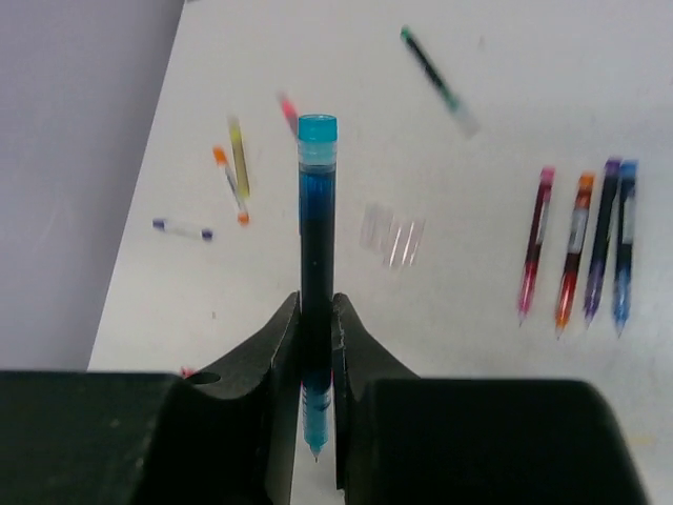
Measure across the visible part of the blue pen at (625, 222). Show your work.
Actual span ≈ 12.3 cm
Opposite edges: (620, 334), (629, 160)
Span in pixels = √((629 - 620)² + (334 - 160)²) = 174 px
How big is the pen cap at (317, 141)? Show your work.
Actual span ≈ 1.2 cm
Opposite edges: (317, 115), (317, 164)
Span in pixels = 164 - 115 = 49 px
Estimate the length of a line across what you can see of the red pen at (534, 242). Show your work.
Actual span ≈ 12.6 cm
Opposite edges: (520, 323), (549, 166)
Span in pixels = √((549 - 520)² + (323 - 166)²) = 160 px
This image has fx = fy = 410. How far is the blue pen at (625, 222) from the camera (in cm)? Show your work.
Depth = focal length · actual span / span in pixels = 410 · 12.3 / 174 = 29.0 cm
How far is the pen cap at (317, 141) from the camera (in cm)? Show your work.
Depth = focal length · actual span / span in pixels = 410 · 1.2 / 49 = 10.0 cm
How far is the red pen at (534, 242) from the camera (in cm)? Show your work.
Depth = focal length · actual span / span in pixels = 410 · 12.6 / 160 = 32.3 cm
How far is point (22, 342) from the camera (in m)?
0.61
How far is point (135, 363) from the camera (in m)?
0.58
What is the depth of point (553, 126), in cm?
32.7
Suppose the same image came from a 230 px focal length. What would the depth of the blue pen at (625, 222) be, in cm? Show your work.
Depth = focal length · actual span / span in pixels = 230 · 12.3 / 174 = 16.3 cm
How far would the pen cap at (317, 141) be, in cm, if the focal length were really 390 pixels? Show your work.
Depth = focal length · actual span / span in pixels = 390 · 1.2 / 49 = 9.6 cm
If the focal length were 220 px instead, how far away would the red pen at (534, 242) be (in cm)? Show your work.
Depth = focal length · actual span / span in pixels = 220 · 12.6 / 160 = 17.3 cm
